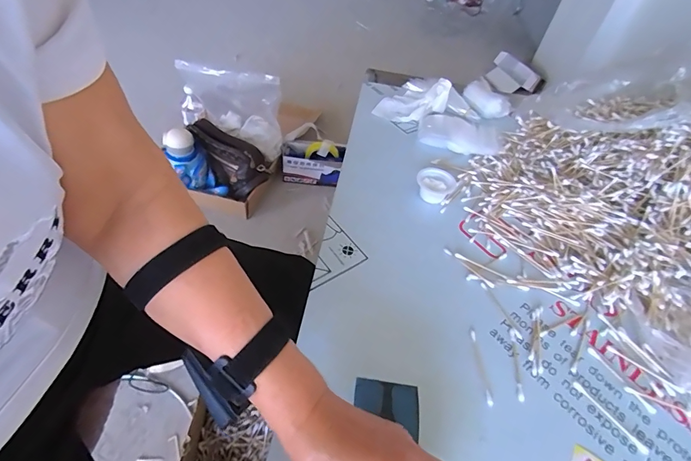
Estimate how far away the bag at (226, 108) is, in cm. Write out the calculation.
Opposite edges: (181, 109), (278, 109)
Real size ≈ 28.2 cm
Size in the image = 278 - 181 = 97 px
Focal length ≈ 390 px
Distance from the camera = focal length × real size / size in the image = 390 × 28.2 / 97 = 113.4 cm
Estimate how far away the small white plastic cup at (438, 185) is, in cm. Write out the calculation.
Opposite edges: (417, 183), (456, 183)
Real size ≈ 5.8 cm
Size in the image = 456 - 417 = 39 px
Distance from the camera = focal length × real size / size in the image = 390 × 5.8 / 39 = 58.0 cm
